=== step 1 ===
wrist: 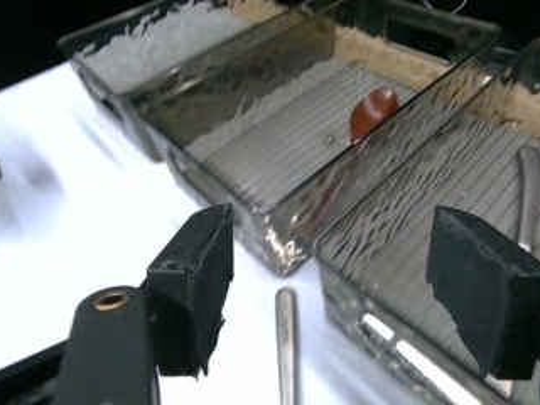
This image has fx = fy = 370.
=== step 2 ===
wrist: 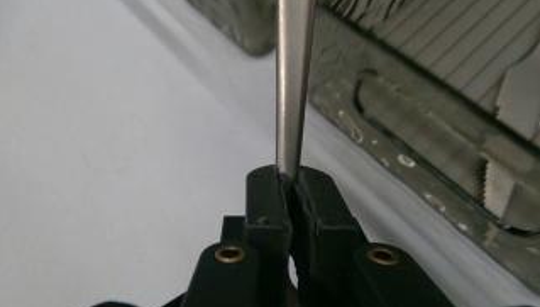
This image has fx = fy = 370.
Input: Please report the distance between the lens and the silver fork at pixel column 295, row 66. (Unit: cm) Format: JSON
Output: {"value_cm": 8.5}
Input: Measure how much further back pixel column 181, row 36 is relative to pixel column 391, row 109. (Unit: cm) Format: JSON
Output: {"value_cm": 3.0}
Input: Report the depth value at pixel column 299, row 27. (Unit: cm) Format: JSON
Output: {"value_cm": 8.4}
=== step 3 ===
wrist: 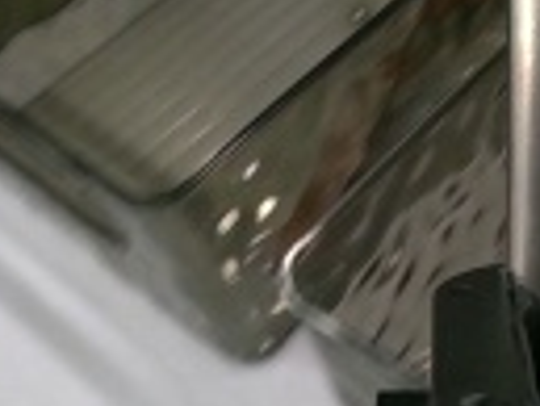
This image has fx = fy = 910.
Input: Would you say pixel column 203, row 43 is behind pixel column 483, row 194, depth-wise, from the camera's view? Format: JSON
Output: {"value": true}
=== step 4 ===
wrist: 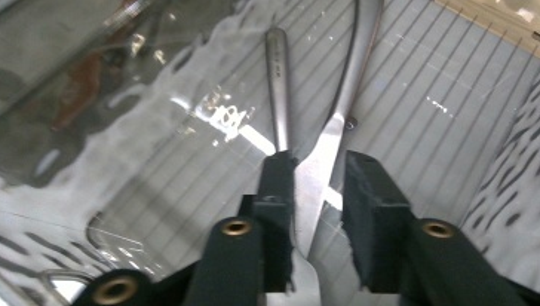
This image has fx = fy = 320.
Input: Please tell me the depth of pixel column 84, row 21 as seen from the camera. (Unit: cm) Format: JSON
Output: {"value_cm": 13.5}
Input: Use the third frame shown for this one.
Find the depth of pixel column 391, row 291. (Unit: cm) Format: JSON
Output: {"value_cm": 21.9}
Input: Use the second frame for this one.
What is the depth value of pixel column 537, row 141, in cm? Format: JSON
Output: {"value_cm": 18.8}
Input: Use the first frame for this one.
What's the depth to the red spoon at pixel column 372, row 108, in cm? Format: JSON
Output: {"value_cm": 32.5}
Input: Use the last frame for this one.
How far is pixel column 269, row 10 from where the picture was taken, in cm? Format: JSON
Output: {"value_cm": 18.6}
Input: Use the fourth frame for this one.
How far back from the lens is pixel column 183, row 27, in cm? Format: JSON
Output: {"value_cm": 20.0}
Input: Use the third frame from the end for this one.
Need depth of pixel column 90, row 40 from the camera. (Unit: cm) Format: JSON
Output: {"value_cm": 23.5}
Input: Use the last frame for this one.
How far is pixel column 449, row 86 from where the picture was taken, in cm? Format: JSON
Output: {"value_cm": 18.2}
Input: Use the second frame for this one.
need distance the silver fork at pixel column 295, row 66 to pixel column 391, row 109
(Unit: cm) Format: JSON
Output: {"value_cm": 12.8}
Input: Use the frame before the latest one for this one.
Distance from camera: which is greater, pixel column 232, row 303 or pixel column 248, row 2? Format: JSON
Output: {"value": "pixel column 248, row 2"}
